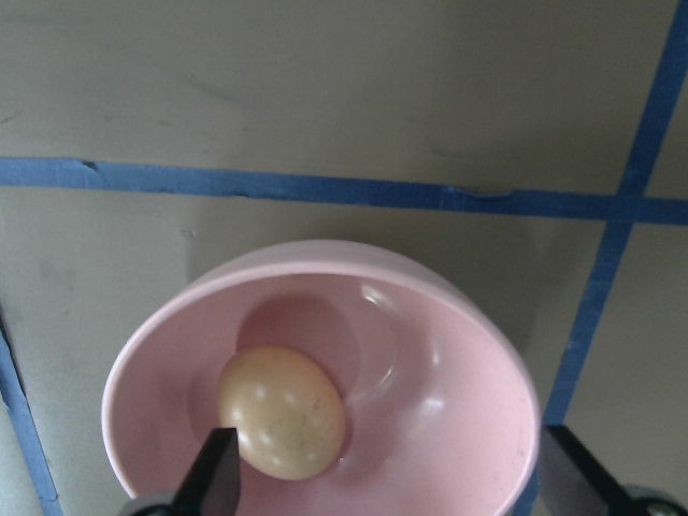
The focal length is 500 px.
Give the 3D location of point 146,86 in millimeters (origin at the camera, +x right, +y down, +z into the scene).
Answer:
(-64, -54, 157)

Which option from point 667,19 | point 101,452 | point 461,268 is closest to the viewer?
point 667,19

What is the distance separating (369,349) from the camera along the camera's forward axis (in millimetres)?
193

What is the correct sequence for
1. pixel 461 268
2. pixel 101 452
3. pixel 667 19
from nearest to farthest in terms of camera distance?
pixel 667 19 < pixel 461 268 < pixel 101 452

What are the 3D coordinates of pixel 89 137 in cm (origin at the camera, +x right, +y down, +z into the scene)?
(-8.6, -4.0, 16.5)

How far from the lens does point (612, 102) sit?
6.25 inches

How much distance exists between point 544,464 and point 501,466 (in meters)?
0.023

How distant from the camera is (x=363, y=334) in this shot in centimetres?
19.0

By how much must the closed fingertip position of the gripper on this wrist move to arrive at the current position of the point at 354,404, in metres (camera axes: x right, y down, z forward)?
(-0.010, 0.002, 0.043)

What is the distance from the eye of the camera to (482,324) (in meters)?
0.133

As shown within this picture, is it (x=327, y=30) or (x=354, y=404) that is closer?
(x=327, y=30)

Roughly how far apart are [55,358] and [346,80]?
0.165 m

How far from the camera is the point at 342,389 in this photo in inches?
7.95

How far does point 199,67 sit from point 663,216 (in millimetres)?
166

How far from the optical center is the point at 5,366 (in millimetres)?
209

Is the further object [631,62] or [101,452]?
[101,452]

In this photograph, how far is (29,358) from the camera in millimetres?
207

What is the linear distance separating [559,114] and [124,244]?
6.21 inches

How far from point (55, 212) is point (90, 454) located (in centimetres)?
12.3

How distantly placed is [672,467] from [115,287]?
0.263m

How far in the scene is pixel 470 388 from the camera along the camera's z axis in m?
0.171

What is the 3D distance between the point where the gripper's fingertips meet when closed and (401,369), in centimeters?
3.8

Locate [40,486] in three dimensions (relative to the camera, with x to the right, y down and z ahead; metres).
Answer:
(-0.152, 0.113, 0.244)

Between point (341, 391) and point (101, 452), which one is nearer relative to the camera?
point (341, 391)

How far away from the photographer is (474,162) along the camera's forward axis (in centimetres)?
16.8

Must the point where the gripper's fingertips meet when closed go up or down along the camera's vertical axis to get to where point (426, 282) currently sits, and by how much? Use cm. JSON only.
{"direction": "up", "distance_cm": 5.2}

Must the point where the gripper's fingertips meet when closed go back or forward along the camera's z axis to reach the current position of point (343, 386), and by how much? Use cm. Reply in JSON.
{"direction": "forward", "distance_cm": 4.1}
